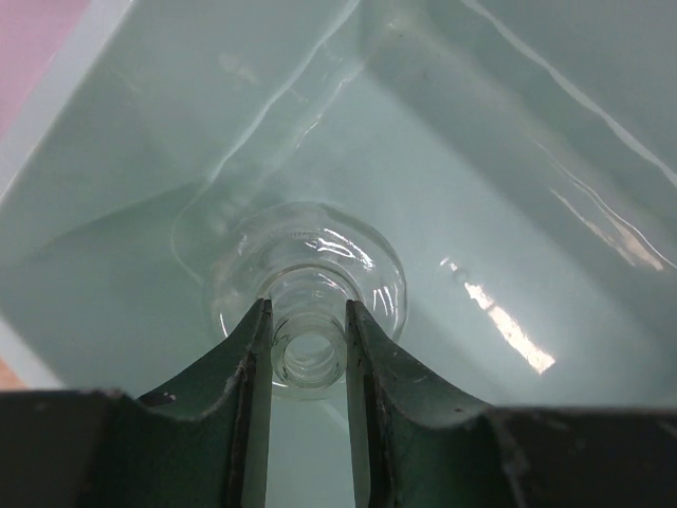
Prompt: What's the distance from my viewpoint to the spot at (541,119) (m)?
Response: The camera is 0.234 m from the spot at (541,119).

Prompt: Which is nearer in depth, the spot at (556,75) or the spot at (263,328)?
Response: The spot at (263,328), it seems.

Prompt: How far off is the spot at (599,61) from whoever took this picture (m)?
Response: Roughly 0.229 m from the viewpoint.

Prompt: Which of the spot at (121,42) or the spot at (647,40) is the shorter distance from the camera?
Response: The spot at (121,42).

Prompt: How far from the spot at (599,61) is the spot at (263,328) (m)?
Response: Somewhere around 0.216 m.

